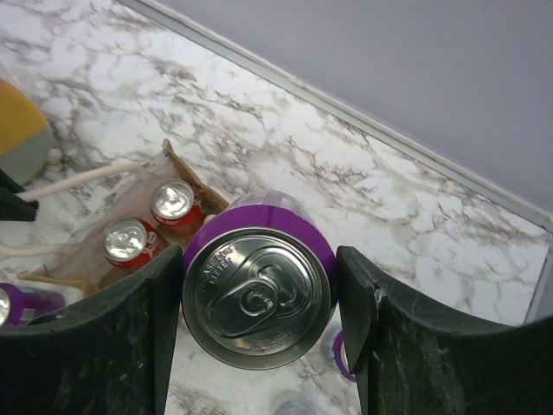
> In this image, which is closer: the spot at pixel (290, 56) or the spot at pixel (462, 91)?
the spot at pixel (462, 91)
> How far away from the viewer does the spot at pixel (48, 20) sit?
26.2 inches
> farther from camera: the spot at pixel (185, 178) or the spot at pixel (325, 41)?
the spot at pixel (325, 41)
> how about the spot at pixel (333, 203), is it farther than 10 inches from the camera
yes
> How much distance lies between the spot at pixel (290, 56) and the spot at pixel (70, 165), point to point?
16.5 inches
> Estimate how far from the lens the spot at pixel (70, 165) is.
22.2 inches
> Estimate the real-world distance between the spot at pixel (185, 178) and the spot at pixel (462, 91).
15.8 inches
